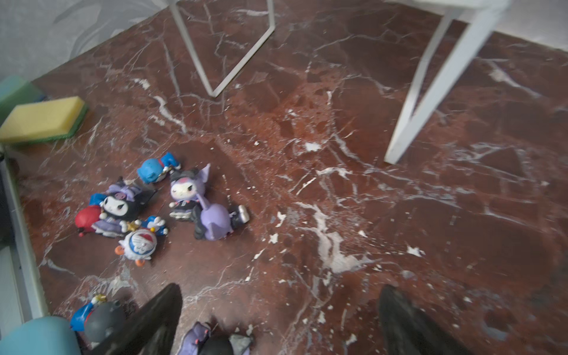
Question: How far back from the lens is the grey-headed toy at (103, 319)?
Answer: 18.1 centimetres

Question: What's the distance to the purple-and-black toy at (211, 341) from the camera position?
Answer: 16.5 centimetres

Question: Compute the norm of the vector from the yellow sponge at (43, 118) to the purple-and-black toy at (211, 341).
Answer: 42.7 centimetres

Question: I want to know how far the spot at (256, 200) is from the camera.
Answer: 24.5 centimetres

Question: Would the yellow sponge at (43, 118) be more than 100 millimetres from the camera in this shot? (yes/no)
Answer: yes

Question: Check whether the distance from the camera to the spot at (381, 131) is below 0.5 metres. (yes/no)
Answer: yes

